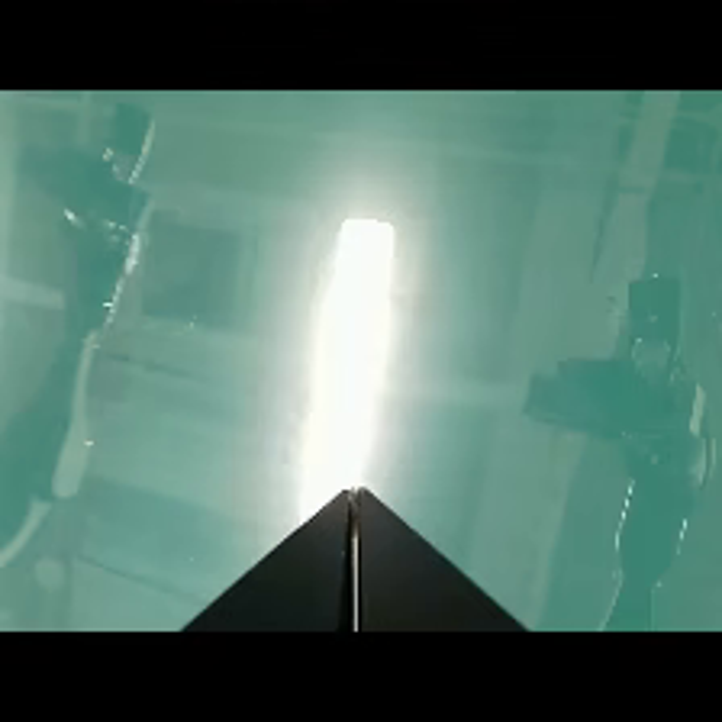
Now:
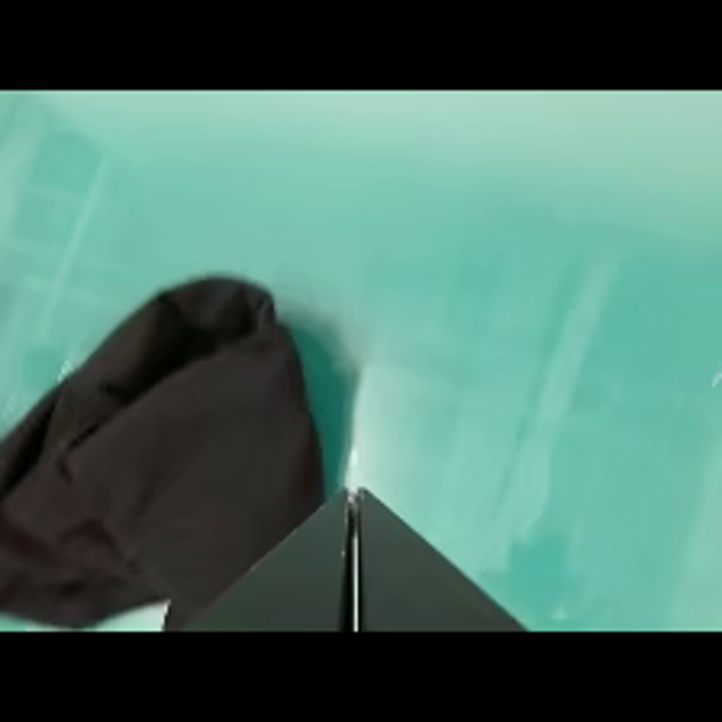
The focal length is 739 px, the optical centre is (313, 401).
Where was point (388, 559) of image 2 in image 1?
on the gripper
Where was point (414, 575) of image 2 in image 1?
on the gripper
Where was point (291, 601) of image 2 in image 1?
on the gripper
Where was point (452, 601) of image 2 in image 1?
on the gripper
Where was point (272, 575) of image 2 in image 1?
on the gripper
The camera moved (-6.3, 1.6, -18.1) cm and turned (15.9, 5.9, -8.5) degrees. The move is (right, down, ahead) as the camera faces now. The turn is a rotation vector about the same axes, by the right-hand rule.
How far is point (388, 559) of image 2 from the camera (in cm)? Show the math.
Same point in image 1: it moves with the camera, so can't triangulate
Depth ≈ 13.0 cm
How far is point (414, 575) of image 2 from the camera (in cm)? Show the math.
Same point in image 1: it moves with the camera, so can't triangulate
Depth ≈ 12.2 cm
